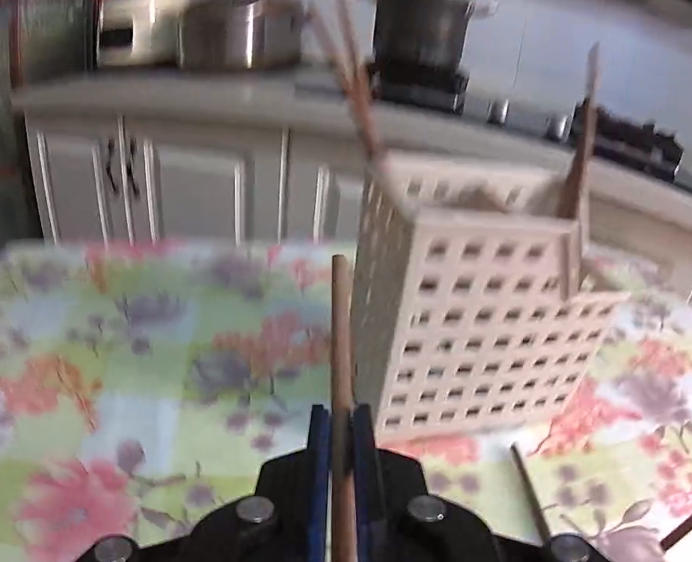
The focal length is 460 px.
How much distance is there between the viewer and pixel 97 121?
854 millimetres

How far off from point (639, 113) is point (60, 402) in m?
1.333

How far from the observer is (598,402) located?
0.310m

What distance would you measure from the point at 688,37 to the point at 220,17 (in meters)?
1.174

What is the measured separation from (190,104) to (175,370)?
24.28 inches

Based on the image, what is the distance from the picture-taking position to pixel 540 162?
0.617 m

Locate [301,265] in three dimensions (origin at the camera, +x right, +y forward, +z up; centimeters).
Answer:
(-4.2, 43.6, 1.5)

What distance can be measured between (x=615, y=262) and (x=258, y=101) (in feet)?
1.958

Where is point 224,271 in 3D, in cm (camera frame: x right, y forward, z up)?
(-11.1, 41.2, 1.0)

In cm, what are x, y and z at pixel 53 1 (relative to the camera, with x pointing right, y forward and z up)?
(-89.1, 101.2, 88.0)

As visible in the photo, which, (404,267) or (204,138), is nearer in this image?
(404,267)

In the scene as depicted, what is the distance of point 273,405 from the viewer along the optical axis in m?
0.281

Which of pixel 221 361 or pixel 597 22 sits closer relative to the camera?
pixel 221 361

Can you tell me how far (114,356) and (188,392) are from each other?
7.0 cm

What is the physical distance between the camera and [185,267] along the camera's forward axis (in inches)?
16.15

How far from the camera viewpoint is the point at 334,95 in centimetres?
76.6

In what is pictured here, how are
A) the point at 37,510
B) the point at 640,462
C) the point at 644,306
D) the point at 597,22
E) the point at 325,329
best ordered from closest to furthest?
the point at 37,510 → the point at 640,462 → the point at 325,329 → the point at 644,306 → the point at 597,22

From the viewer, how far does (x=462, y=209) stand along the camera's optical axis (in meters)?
0.270

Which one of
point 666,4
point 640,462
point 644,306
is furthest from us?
point 666,4

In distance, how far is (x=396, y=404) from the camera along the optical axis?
0.242 meters

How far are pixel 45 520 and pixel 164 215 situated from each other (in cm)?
81.5

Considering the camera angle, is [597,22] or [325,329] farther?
[597,22]

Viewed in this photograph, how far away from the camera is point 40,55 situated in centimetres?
106.0
